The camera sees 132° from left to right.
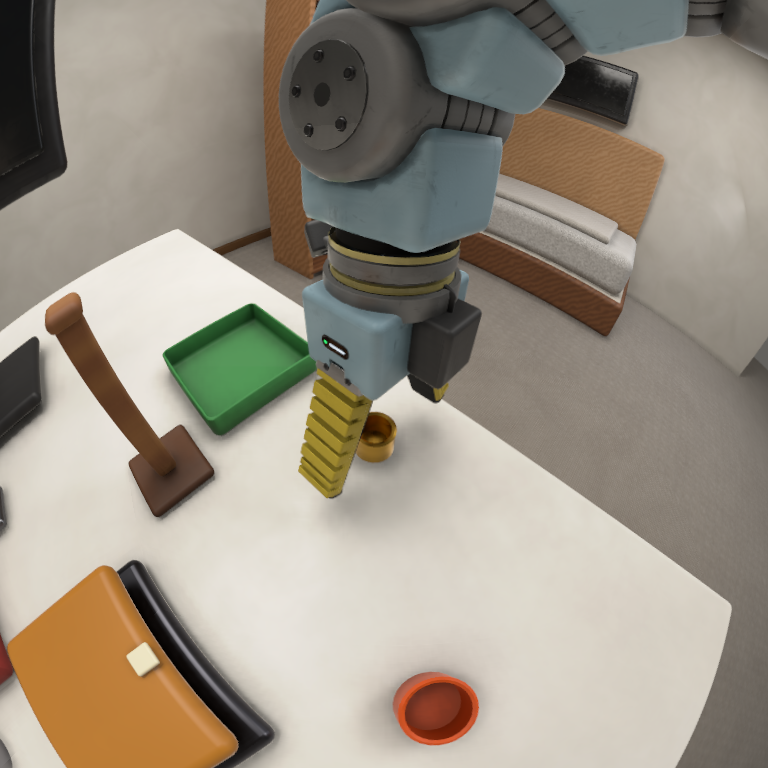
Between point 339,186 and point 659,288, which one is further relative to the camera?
point 659,288

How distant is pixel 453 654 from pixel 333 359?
8.45 inches

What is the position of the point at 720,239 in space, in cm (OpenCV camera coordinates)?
(256.3, -110.1, 141.6)

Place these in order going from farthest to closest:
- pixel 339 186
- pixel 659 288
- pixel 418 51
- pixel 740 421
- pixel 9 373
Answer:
pixel 659 288 > pixel 740 421 > pixel 9 373 > pixel 339 186 > pixel 418 51

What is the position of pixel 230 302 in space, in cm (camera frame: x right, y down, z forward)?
(-21.6, -11.5, 42.5)

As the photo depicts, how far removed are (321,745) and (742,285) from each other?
3299 mm

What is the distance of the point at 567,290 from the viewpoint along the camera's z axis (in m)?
1.787

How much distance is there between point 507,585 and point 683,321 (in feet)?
10.177

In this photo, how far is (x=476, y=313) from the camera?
153 millimetres

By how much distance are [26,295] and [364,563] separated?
2.308 m

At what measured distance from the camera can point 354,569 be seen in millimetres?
217

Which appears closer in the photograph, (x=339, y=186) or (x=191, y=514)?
(x=339, y=186)

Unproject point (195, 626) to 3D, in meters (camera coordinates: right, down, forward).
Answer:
(-0.136, 0.176, 0.168)

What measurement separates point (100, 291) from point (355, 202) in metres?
0.625

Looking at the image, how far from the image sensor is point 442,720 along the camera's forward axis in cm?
13.7

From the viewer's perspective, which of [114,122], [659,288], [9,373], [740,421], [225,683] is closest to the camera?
[225,683]

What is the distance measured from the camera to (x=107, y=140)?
100.9 cm

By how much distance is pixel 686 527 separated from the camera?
3.035 feet

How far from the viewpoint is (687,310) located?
1912 mm

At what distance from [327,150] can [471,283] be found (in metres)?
2.068

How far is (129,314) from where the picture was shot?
1.310 feet

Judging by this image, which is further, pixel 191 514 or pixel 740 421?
pixel 740 421

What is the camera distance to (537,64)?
0.063 metres
